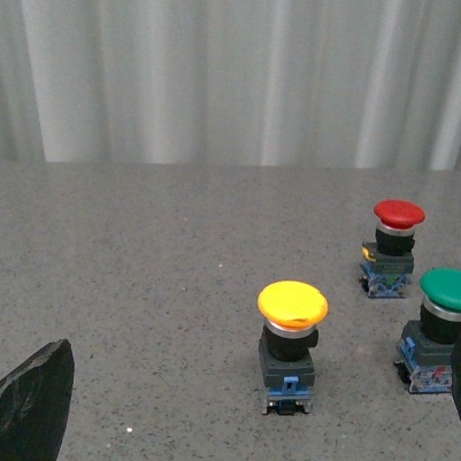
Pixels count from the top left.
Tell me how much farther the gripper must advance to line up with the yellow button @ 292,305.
125 millimetres

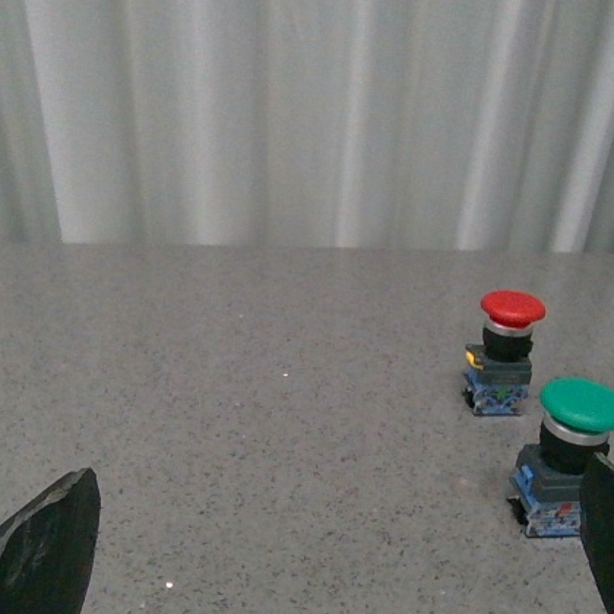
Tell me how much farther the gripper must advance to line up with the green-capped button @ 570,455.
130 millimetres

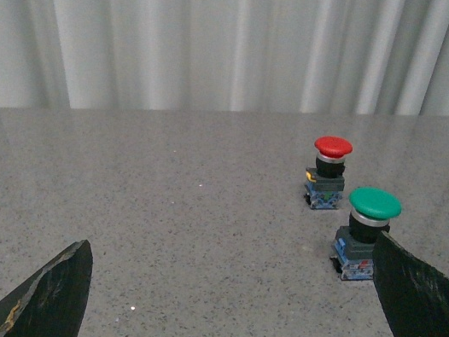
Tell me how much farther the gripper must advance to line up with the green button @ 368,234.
129 millimetres

